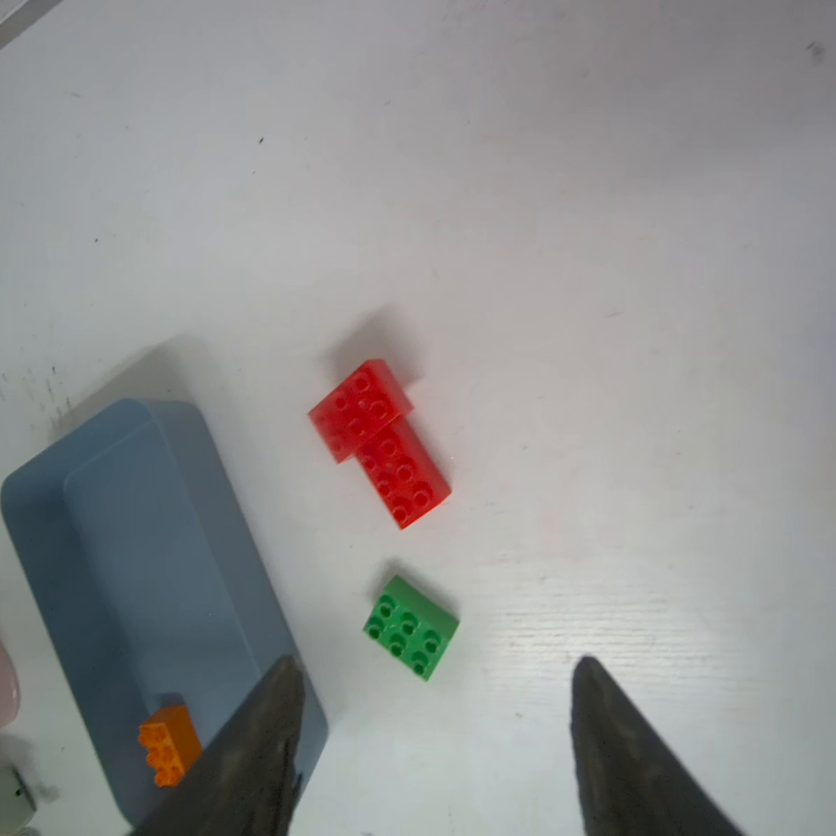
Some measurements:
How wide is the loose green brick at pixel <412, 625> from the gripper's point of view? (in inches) About 1.9 inches, judging by the image.
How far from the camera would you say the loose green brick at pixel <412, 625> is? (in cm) It's roughly 27.0 centimeters from the lens.
